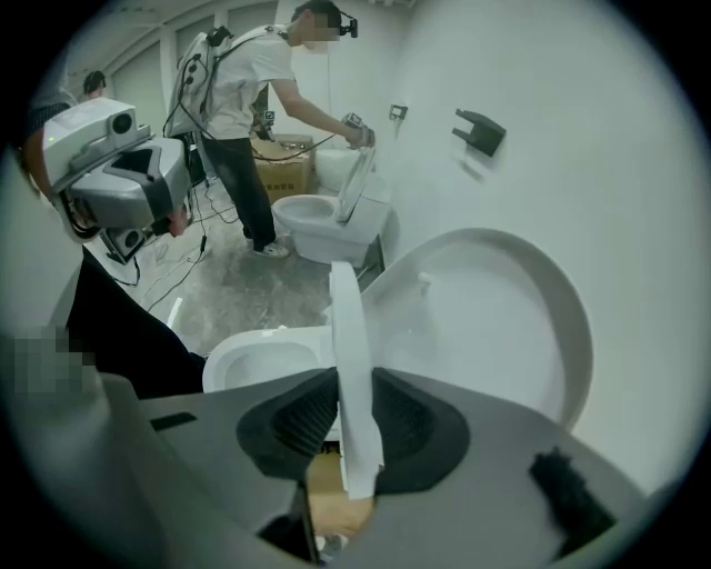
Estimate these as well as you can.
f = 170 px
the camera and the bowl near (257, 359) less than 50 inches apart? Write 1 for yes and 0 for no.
1
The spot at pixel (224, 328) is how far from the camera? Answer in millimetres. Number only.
864
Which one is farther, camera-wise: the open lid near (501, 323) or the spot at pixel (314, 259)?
spot at pixel (314, 259)
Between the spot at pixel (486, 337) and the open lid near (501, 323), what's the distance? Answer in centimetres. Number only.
2.6
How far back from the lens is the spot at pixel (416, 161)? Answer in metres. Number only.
0.812
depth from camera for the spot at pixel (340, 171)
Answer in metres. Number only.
1.683
